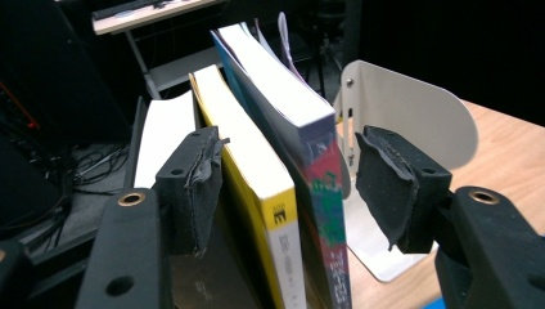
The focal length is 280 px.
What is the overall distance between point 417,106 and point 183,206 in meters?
0.244

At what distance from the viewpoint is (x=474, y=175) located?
365 mm

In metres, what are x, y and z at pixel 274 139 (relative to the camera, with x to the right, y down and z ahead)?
(0.001, -0.007, 0.139)

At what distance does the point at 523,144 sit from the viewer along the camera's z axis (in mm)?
391

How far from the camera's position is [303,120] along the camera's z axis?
104 mm

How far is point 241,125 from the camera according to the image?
5.44 inches

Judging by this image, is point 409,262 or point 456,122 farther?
point 409,262

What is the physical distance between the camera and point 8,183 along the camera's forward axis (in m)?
1.153

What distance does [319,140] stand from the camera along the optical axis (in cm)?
10.9

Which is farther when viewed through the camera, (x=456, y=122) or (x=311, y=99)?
(x=456, y=122)

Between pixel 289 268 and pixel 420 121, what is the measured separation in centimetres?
19.7

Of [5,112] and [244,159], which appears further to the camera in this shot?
[5,112]

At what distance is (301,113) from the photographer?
108mm

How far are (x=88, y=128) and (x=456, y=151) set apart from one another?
1.814 m

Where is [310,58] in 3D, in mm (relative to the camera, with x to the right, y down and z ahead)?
(191, -483, 1400)

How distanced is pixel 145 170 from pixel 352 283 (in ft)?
0.789

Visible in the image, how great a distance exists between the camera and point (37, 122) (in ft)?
5.095
